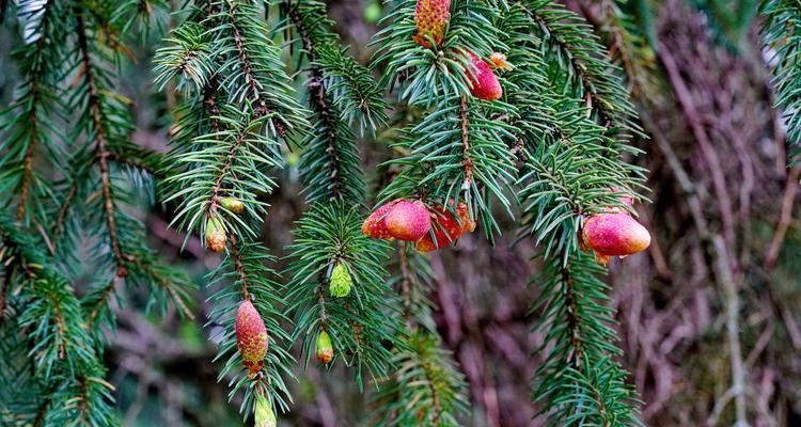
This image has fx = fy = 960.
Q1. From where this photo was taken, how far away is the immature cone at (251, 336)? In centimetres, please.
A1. around 38.0 centimetres

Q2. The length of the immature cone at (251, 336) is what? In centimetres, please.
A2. around 2.9 centimetres

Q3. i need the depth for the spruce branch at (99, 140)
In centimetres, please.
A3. around 57.4 centimetres

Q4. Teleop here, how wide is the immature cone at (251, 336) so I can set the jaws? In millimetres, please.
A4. around 12 millimetres

